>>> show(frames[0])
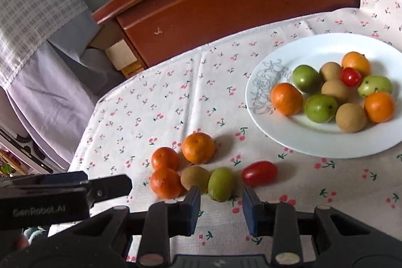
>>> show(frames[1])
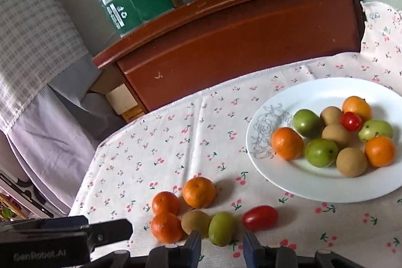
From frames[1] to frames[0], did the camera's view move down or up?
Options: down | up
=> down
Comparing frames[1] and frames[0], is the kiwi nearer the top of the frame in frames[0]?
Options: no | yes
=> yes
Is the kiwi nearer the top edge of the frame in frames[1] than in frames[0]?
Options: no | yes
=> no
